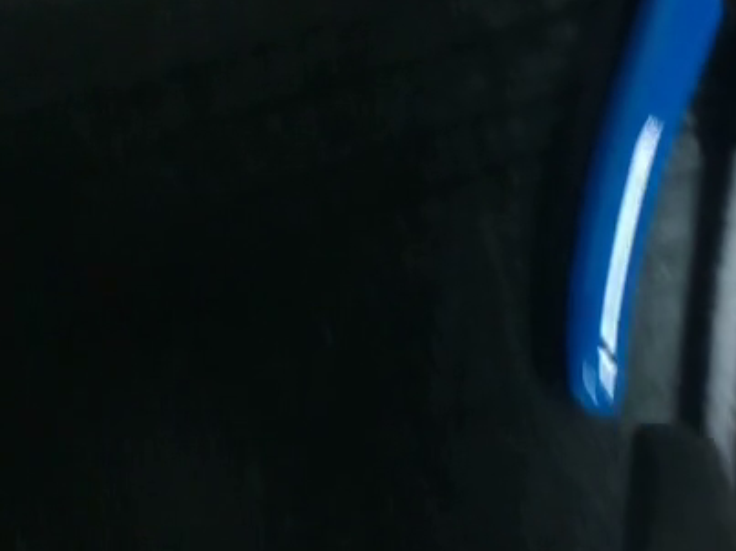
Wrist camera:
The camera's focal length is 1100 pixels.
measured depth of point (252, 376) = 214 millimetres.
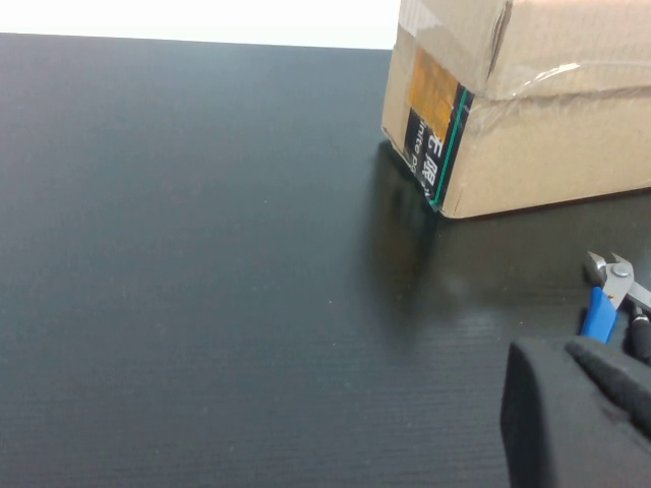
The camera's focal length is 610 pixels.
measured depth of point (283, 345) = 302 millimetres.
